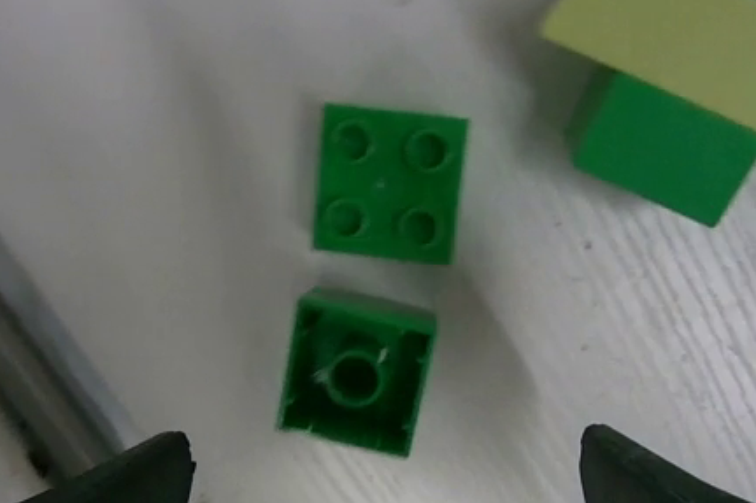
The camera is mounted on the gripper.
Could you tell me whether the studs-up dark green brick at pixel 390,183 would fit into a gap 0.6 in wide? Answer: No.
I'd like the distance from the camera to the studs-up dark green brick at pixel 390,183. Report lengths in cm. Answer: About 14.7 cm.
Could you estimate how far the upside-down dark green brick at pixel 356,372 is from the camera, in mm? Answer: Estimated at 162 mm.
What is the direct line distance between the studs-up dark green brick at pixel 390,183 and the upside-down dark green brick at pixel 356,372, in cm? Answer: It's about 4.4 cm.
